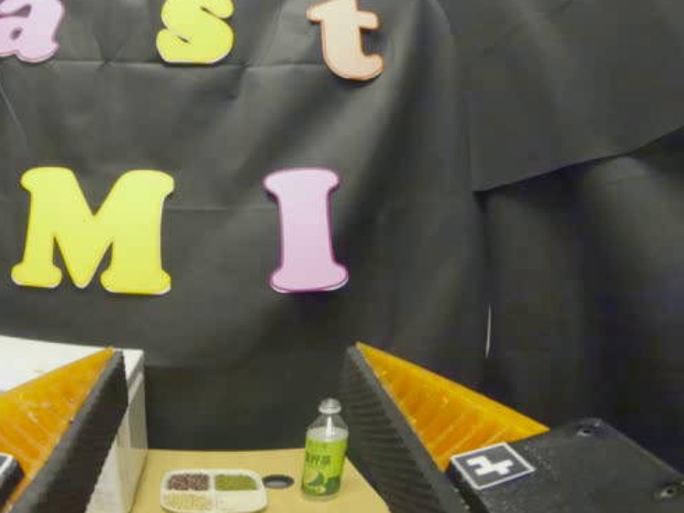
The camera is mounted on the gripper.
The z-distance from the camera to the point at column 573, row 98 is 72.8 cm.
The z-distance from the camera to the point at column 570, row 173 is 75.3 cm.
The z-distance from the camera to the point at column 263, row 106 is 95.3 cm.
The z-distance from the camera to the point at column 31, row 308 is 77.1 cm.
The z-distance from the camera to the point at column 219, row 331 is 89.3 cm.
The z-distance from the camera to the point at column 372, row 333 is 98.4 cm.
